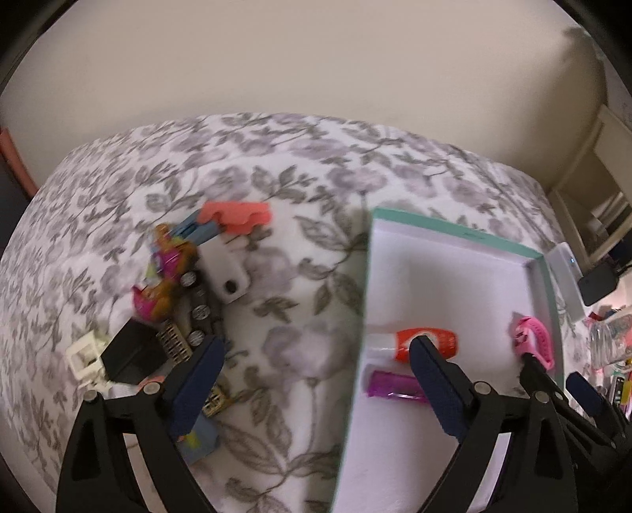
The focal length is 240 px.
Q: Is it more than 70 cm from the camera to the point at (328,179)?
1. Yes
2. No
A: 2. No
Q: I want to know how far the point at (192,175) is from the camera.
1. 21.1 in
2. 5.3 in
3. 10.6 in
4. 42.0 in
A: 3. 10.6 in
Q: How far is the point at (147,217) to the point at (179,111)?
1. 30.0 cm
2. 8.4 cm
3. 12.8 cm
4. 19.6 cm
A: 1. 30.0 cm
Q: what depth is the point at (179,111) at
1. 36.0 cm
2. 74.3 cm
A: 1. 36.0 cm
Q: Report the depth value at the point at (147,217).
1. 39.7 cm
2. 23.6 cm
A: 2. 23.6 cm
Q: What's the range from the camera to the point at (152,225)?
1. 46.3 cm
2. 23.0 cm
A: 2. 23.0 cm
